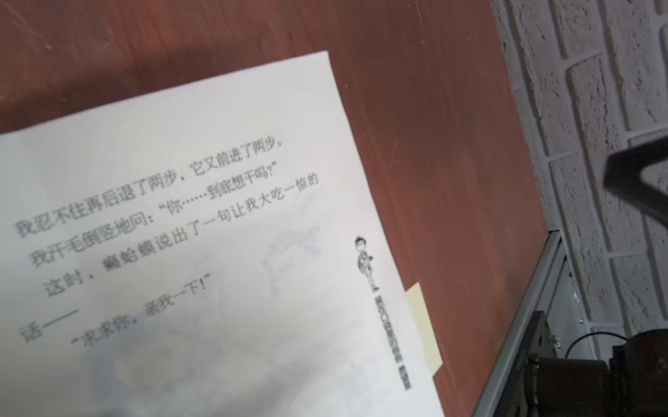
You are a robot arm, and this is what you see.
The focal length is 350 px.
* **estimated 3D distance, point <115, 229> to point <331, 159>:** 101 mm
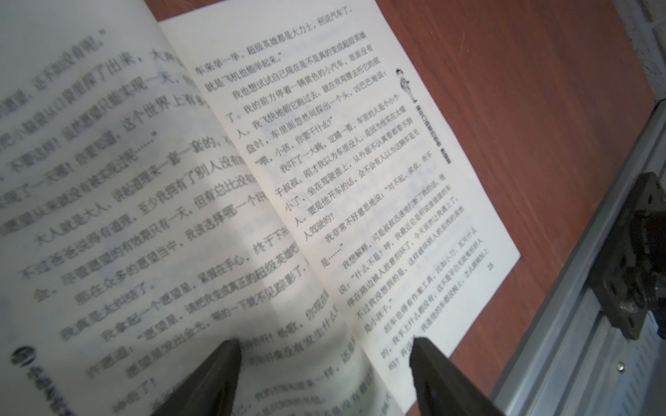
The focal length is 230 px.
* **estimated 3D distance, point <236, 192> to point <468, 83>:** 198 mm
